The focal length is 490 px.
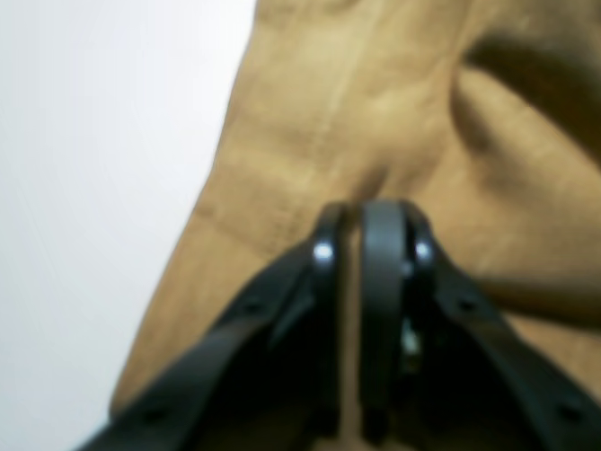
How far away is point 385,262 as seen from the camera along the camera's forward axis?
0.10 metres

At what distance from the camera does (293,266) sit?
0.316 ft

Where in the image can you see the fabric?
(588, 204)

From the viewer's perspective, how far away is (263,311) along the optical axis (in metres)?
0.09

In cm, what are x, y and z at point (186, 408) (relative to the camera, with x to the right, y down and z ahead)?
(-1.4, 2.4, 6.3)

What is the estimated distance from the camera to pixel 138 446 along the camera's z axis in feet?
0.19

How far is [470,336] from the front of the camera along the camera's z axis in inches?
2.99

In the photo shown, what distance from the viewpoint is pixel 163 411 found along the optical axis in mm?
64

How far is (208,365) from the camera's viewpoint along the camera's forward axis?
0.07 metres

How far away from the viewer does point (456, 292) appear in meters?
0.09
